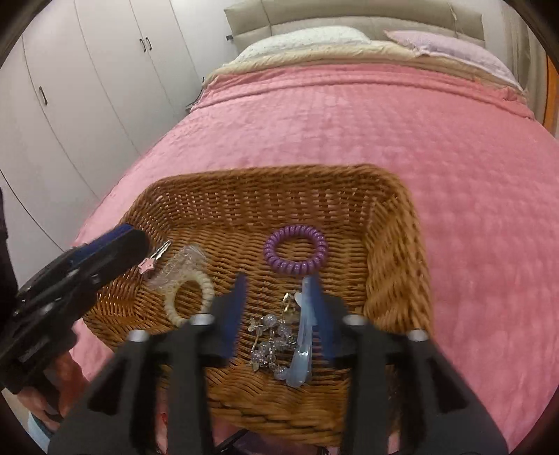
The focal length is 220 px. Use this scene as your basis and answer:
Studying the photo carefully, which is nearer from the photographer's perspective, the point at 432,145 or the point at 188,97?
the point at 432,145

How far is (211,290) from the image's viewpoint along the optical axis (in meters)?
0.17

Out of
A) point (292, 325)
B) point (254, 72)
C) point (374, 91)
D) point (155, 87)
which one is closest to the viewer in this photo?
point (292, 325)

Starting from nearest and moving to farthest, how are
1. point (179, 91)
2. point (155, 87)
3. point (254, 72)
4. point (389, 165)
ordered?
1. point (389, 165)
2. point (254, 72)
3. point (155, 87)
4. point (179, 91)

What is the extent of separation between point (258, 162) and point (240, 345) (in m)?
0.26

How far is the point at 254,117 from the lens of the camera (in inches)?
18.98

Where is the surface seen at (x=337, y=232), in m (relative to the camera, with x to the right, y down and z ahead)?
(0.053, 0.005, 0.190)

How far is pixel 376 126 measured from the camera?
1.083 ft

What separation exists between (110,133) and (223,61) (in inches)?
42.76

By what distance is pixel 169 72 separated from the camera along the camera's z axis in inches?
46.20

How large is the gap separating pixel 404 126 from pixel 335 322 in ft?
1.27

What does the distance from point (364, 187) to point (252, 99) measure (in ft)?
2.05

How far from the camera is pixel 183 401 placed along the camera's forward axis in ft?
0.13

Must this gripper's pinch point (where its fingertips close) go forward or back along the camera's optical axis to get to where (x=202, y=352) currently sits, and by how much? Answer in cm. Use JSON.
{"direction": "back", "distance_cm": 6.6}

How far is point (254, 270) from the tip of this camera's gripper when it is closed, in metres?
0.06

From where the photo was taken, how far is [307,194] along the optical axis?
0.18m

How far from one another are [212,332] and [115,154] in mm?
1342

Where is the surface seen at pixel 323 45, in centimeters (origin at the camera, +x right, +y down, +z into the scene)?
(19.3, -78.3, 66.5)

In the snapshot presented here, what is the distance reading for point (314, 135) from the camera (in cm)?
34.4

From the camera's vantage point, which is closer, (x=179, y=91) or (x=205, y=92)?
(x=205, y=92)

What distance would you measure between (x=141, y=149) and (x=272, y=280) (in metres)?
1.40

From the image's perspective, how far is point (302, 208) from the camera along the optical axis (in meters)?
0.19

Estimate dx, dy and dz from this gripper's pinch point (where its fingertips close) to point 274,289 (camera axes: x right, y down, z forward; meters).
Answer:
(-0.005, 0.012, 0.035)

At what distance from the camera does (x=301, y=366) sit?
0.11 metres

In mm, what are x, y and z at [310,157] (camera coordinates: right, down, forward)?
(46, -101, 299)

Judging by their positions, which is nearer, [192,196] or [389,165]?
[192,196]

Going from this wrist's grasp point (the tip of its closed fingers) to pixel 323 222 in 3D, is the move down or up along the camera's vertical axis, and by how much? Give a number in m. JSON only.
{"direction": "up", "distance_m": 0.041}
